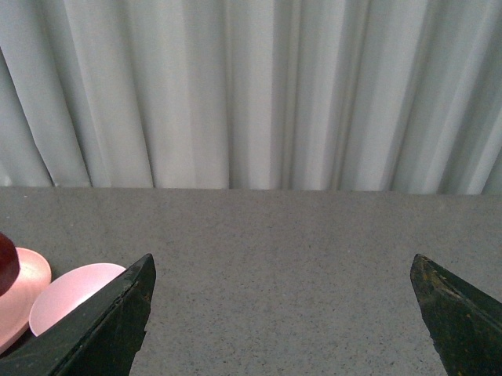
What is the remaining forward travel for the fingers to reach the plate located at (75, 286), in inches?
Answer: 9.1
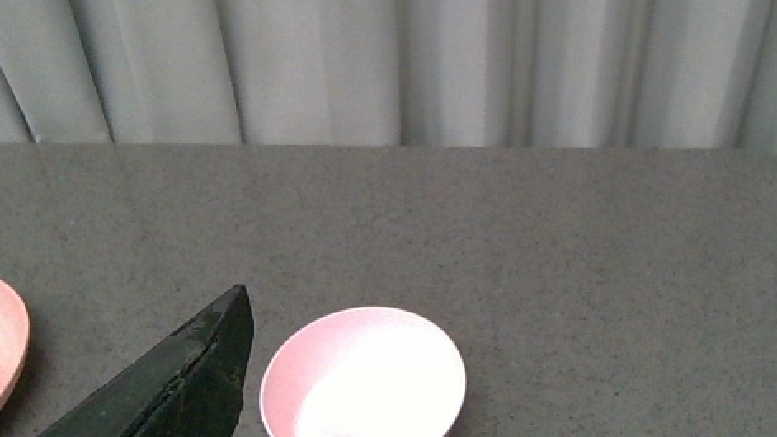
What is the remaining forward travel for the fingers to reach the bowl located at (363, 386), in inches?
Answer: 9.1
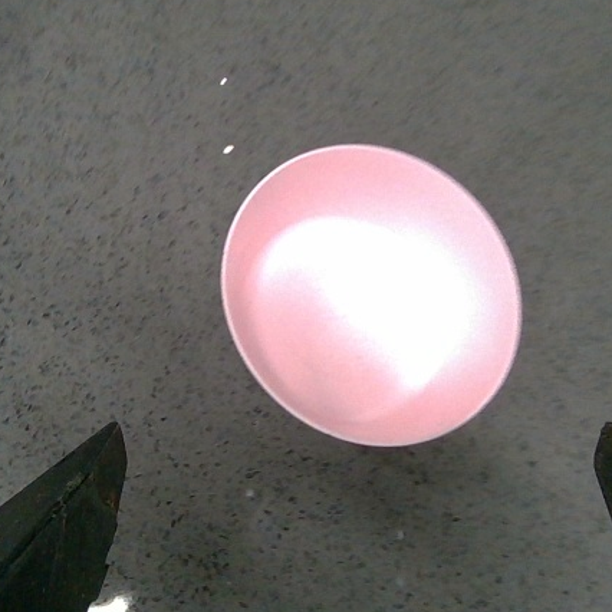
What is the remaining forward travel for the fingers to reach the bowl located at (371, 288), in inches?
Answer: 6.2
